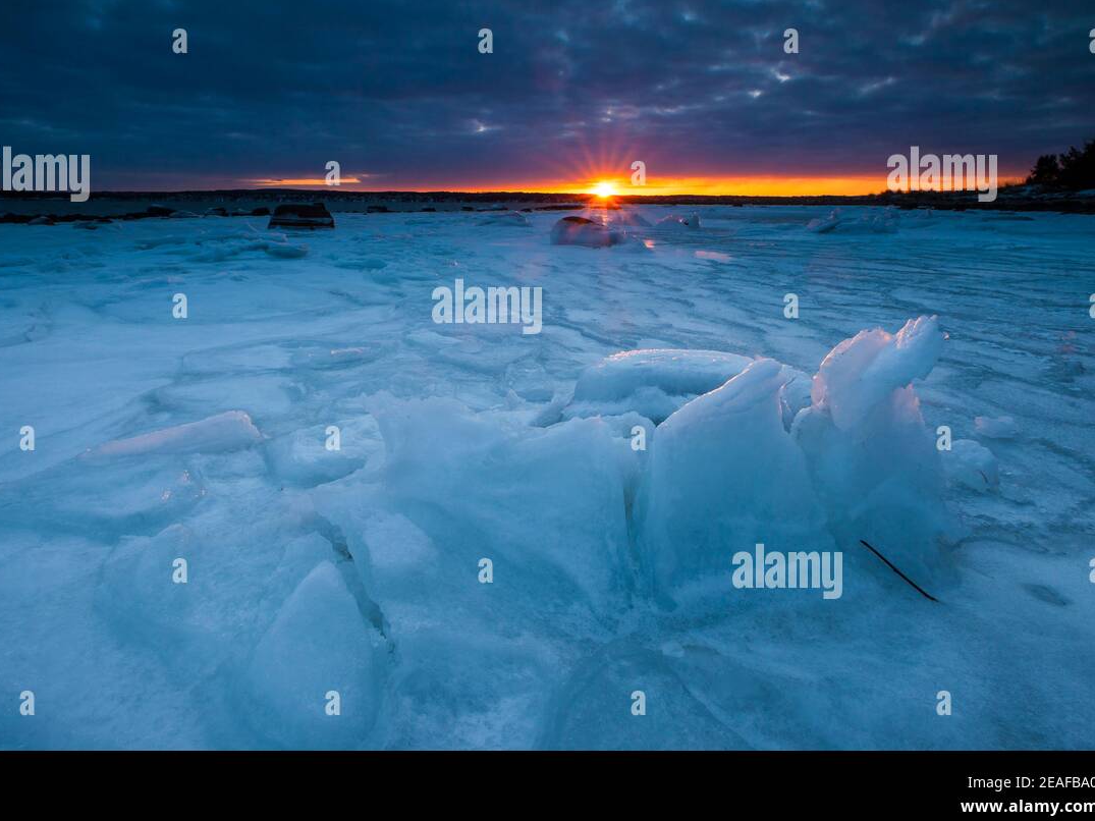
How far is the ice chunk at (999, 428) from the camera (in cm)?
287.9
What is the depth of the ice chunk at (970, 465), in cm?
242.2
